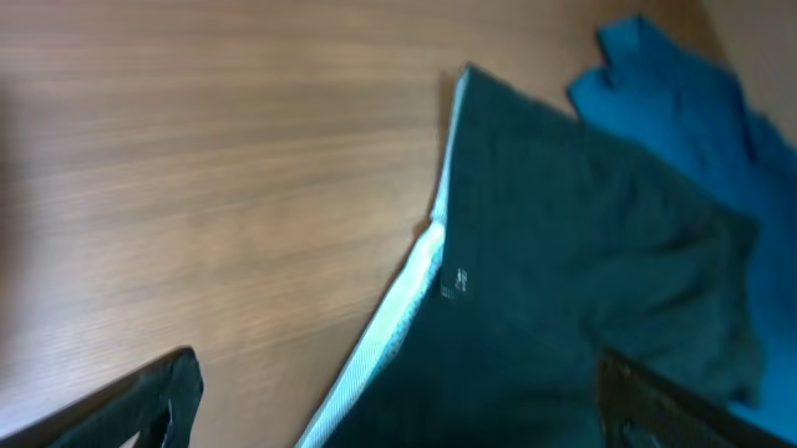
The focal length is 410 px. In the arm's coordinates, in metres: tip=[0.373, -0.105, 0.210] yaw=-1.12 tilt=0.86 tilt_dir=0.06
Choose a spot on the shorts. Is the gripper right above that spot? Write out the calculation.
Shorts: at (585, 250)
Where the gripper would land: (271, 360)
Gap right in the image ≈ 0.322 m
Gap up in the image ≈ 0.120 m
Image right, in the arm's axes = (cos(yaw), sin(yaw)) = (cos(-1.12), sin(-1.12)) = (0.436, -0.900)
Image up, in the arm's axes = (-sin(yaw), cos(yaw)) = (0.900, 0.436)
Move = gap right · image right + gap up · image up = 0.322 · (0.436, -0.900) + 0.120 · (0.900, 0.436) = (0.248, -0.237) m
New position = tip + move = (0.373, -0.105) + (0.248, -0.237) = (0.621, -0.342) m
Length of the move = √(0.248² + (-0.237)²) = 0.343 m
Lined up (within 0.02 m)? 0.343 ≥ 0.02, so no
